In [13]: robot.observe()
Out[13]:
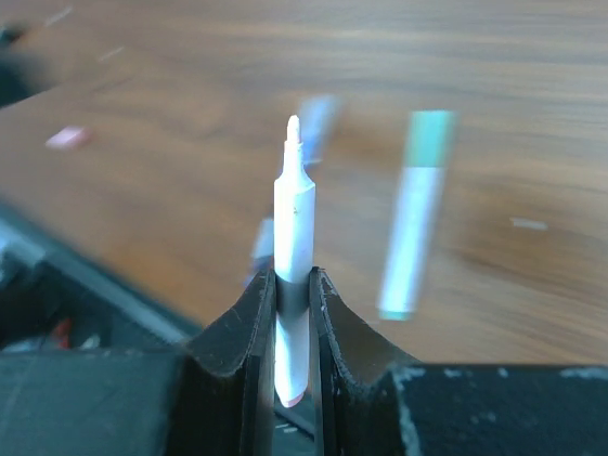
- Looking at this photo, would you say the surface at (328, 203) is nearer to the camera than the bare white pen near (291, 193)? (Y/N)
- N
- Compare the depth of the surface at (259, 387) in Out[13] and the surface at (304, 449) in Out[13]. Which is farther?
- the surface at (304, 449) in Out[13]
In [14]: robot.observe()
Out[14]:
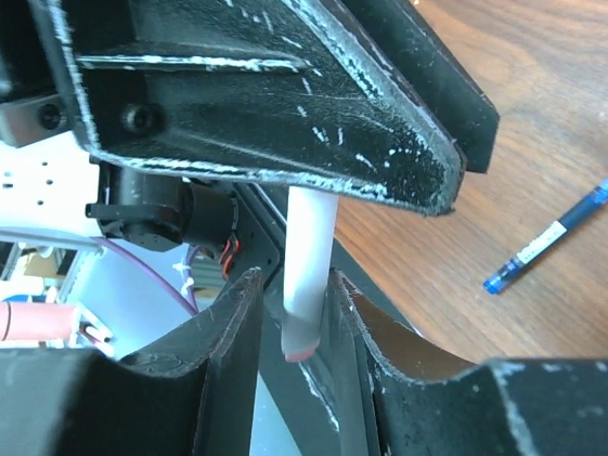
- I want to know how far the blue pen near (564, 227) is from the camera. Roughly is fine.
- approx. 244 millimetres
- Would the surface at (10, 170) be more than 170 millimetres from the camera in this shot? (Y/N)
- Y
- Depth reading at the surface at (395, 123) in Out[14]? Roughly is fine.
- approx. 73 millimetres
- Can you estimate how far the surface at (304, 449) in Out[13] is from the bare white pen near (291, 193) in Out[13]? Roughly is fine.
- approx. 257 millimetres
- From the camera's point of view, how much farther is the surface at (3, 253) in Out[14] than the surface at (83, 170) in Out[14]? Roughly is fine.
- approx. 964 millimetres
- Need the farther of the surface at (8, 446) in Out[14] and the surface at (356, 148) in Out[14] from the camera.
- the surface at (356, 148) in Out[14]
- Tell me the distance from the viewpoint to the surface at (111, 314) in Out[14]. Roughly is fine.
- approx. 652 millimetres
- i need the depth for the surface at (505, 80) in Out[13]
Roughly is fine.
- approx. 218 millimetres
